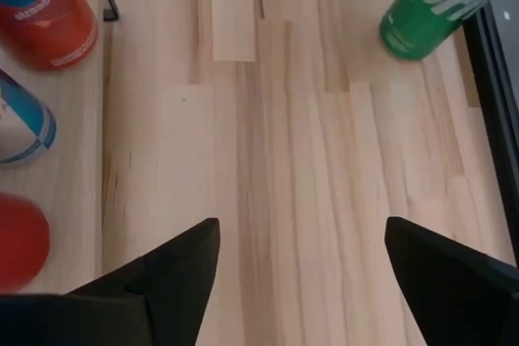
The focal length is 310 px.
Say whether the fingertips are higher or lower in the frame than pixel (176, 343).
Higher

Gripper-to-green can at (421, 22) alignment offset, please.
Right by 12.5 centimetres / up by 8.8 centimetres

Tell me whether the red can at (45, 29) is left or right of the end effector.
Left

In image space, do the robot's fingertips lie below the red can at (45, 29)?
Yes

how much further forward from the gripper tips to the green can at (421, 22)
23.0 centimetres

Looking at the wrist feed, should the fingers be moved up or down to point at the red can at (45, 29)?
Up

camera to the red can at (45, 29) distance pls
18.9 centimetres

